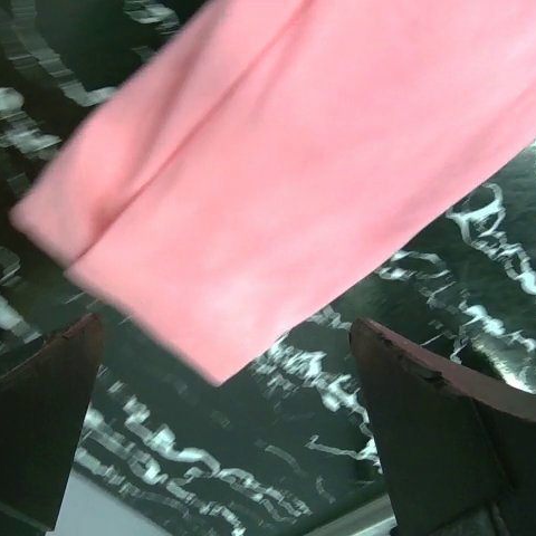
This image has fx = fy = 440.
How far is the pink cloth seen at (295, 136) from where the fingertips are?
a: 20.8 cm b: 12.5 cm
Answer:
b
